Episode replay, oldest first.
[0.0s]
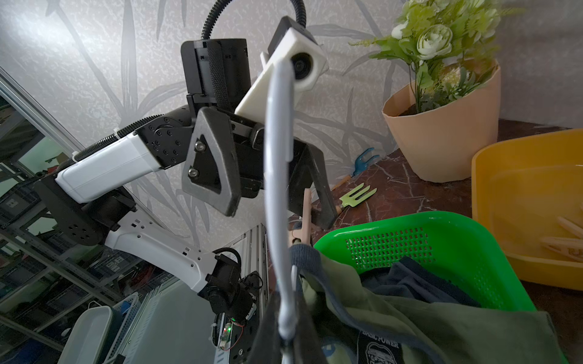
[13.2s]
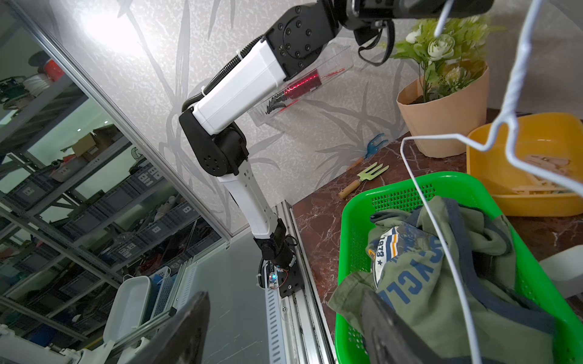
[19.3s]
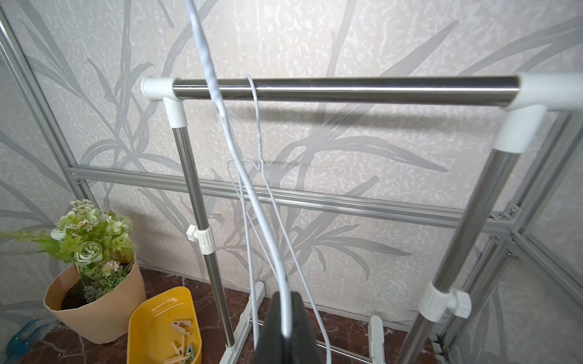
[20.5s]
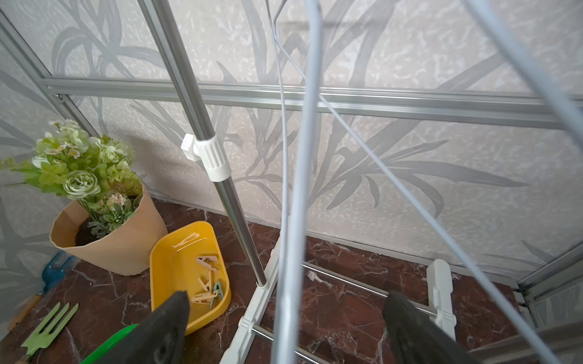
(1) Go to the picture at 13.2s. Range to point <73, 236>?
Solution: 2.03 meters
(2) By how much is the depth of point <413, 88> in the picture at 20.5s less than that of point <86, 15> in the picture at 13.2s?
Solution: 0.26 meters
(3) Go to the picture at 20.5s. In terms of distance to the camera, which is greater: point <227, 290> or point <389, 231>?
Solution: point <389, 231>
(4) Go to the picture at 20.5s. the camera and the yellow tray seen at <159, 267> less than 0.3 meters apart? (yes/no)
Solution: no
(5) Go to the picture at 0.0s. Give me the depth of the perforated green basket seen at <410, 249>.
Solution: 0.35 meters
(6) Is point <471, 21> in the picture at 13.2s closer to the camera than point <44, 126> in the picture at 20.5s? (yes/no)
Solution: yes
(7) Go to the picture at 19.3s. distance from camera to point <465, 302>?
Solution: 0.26 meters
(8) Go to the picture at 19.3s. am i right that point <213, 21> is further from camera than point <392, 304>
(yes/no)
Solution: no
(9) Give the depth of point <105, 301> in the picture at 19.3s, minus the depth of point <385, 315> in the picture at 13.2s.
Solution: 0.44 meters
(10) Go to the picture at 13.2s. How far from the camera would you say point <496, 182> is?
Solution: 0.45 meters
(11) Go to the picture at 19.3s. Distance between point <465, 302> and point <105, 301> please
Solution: 0.74 meters
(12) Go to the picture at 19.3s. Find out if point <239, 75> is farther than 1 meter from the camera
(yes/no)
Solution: no
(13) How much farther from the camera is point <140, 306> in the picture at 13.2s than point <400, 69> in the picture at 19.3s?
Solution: 0.55 meters
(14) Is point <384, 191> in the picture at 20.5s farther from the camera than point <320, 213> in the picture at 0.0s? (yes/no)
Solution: yes
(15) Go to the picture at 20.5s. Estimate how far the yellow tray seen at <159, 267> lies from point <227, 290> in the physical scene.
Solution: 0.21 meters
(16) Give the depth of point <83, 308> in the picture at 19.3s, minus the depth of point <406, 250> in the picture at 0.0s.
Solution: 0.14 meters
